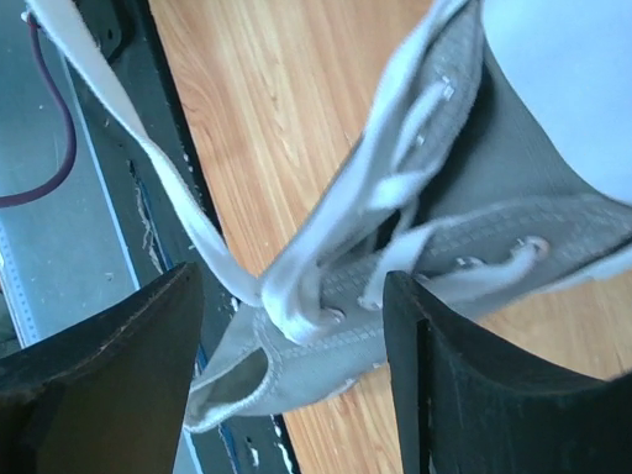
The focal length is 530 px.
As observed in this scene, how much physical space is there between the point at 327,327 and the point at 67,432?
0.11 metres

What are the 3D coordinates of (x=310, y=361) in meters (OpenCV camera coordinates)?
(-0.002, 0.044, 0.190)

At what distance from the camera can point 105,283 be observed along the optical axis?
462 millimetres

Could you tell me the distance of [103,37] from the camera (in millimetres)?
345

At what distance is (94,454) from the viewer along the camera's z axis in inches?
2.94

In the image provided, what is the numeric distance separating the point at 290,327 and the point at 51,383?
95 millimetres

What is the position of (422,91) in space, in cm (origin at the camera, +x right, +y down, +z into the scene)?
(3.1, -4.2, 15.2)

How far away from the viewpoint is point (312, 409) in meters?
0.30

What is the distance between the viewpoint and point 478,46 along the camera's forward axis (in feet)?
0.45

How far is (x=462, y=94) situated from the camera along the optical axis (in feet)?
0.45

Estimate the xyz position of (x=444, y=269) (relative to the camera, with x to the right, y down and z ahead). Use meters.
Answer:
(0.035, 0.009, 0.145)

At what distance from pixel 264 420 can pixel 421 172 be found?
0.24 m

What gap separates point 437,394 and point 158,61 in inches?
11.98

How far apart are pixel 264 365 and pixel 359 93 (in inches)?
4.64

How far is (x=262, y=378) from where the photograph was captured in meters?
0.21

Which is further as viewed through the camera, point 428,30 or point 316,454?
point 316,454

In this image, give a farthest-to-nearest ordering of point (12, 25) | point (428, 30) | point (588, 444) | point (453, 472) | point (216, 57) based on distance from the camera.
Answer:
point (12, 25) > point (216, 57) > point (428, 30) > point (453, 472) > point (588, 444)

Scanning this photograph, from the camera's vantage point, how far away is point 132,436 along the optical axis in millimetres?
90

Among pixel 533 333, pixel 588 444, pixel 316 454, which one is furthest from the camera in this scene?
pixel 316 454

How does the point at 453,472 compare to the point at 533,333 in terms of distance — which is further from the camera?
the point at 533,333

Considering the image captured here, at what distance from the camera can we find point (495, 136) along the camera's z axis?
0.14 m

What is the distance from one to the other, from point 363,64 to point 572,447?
19.0 cm
